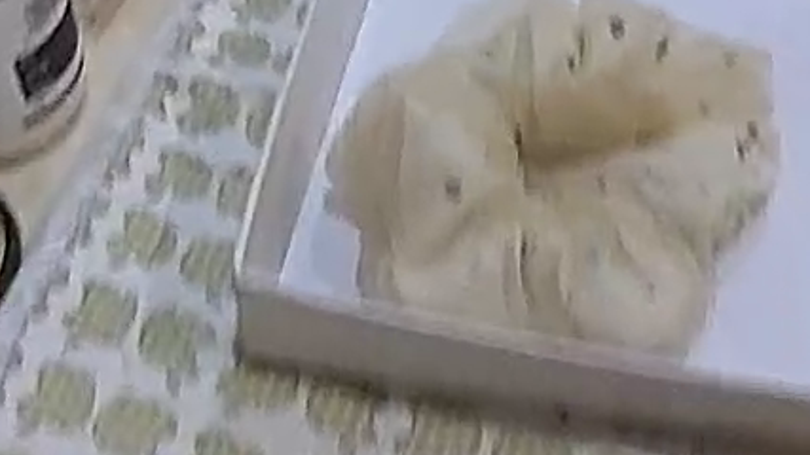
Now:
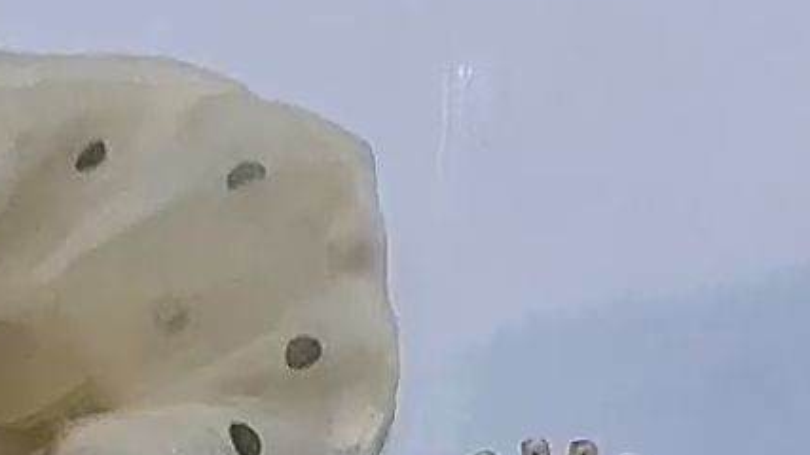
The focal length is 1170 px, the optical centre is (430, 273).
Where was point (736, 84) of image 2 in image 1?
out of view
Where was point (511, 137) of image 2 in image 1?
[806, 90]
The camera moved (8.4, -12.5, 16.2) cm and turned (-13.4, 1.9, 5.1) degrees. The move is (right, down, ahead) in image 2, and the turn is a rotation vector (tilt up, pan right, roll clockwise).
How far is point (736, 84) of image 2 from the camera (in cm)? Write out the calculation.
Match in image 1: out of view, so can't triangulate
Estimated depth ≈ 16.5 cm
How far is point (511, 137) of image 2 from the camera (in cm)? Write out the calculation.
Match in image 1: (806, 90)
Lens distortion: too large to triangulate
Estimated depth ≈ 16.1 cm
